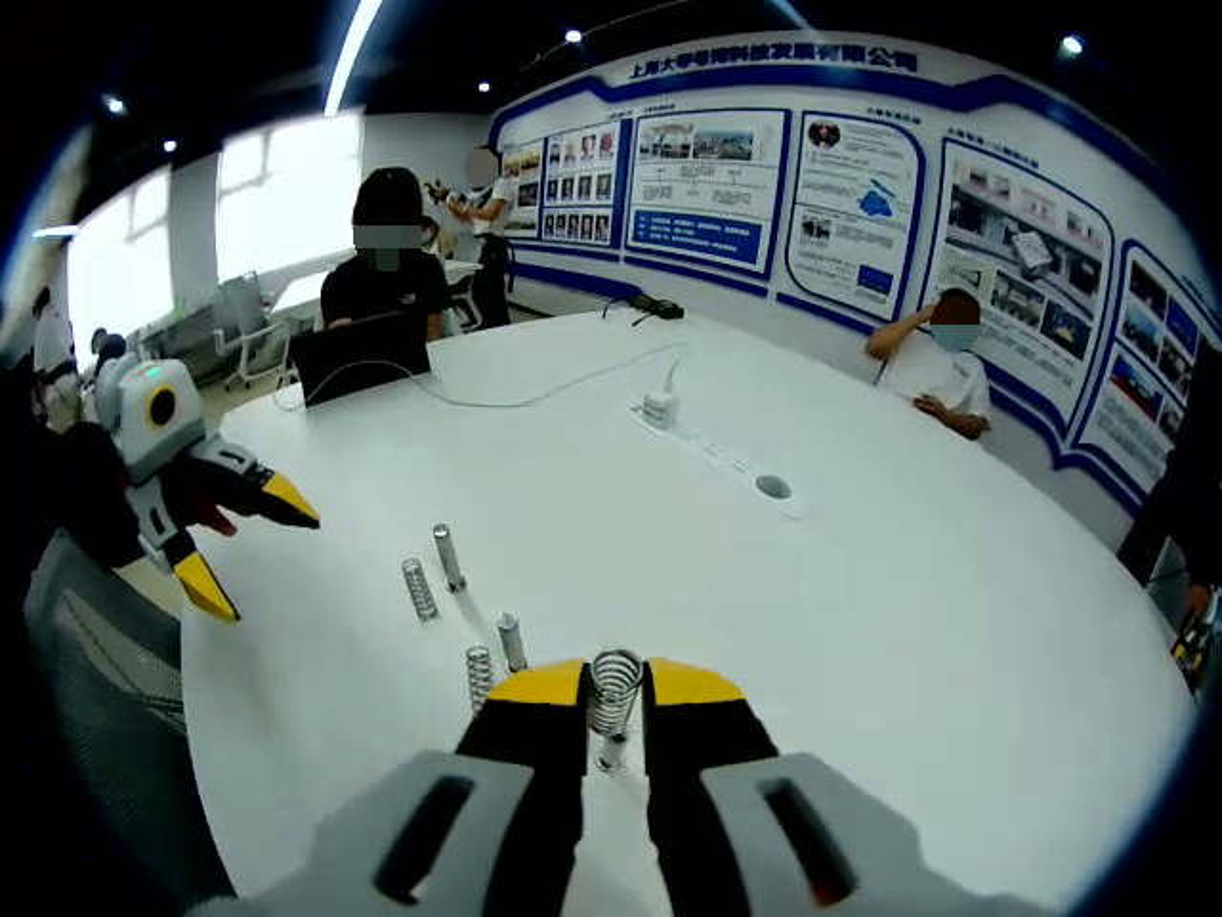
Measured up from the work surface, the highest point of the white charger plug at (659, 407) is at 4.0 cm.
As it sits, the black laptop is 9.6 cm tall.
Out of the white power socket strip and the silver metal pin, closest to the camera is the silver metal pin.
